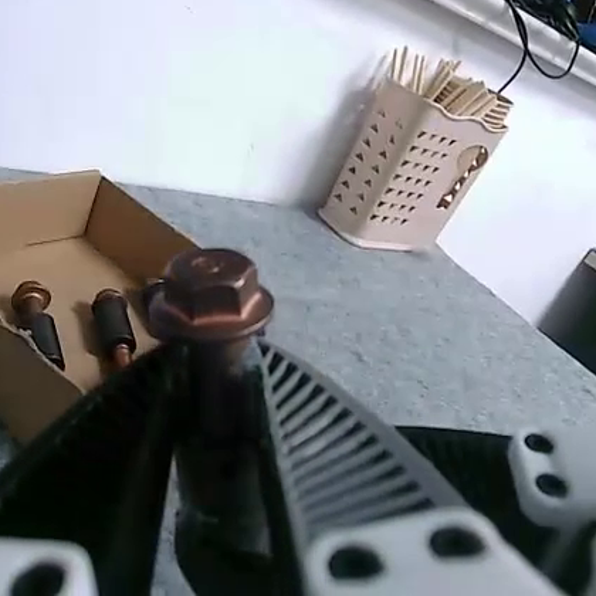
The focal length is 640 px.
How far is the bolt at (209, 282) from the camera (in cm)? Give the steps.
Real size: about 1.6 cm
Endpoints: (209, 249), (209, 342)
Size in the image = 342 - 249 = 93 px
Distance from the camera = focal length * real size / size in the image = 640 * 1.6 / 93 = 11.0 cm
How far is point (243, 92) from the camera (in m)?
0.558
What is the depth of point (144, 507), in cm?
9.3
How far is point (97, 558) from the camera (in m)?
0.079
